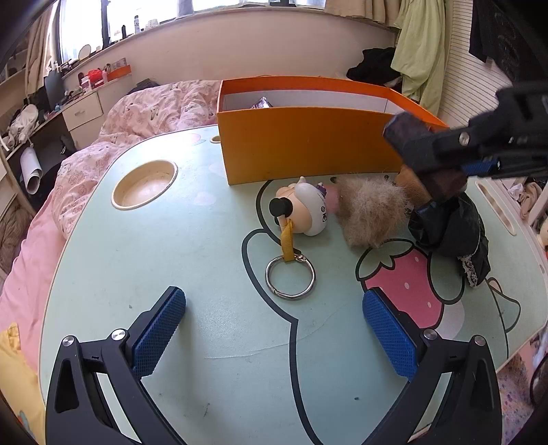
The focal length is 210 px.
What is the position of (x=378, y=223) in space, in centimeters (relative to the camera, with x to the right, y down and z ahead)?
(6.0, -0.4, 10.9)

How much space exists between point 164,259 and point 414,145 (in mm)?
165

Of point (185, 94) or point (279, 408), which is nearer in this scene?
point (279, 408)

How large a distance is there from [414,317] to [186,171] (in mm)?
225

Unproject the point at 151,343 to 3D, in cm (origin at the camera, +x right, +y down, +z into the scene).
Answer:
(-5.0, 4.7, 6.7)

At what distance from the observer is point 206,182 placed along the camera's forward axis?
6.99 inches

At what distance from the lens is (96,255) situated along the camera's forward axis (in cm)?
12.6

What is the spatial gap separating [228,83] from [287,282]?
224 millimetres

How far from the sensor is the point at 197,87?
0.70 m

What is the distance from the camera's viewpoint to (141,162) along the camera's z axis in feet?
0.69

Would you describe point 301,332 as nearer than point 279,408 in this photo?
No

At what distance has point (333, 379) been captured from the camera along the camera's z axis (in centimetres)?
8.3

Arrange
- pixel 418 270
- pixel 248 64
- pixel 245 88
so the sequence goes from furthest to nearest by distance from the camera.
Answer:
pixel 248 64 > pixel 245 88 > pixel 418 270

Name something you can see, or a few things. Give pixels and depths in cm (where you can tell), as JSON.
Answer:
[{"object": "fur ball", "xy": [370, 212], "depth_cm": 10.8}, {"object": "metal ring", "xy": [290, 277]}, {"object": "mint table", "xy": [171, 246], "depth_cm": 13.4}, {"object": "figurine keychain", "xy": [305, 212], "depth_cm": 11.9}]

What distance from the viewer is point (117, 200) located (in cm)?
16.8

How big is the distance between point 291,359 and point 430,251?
130 mm

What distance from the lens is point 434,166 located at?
3.07 inches

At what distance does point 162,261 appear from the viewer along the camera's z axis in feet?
0.41
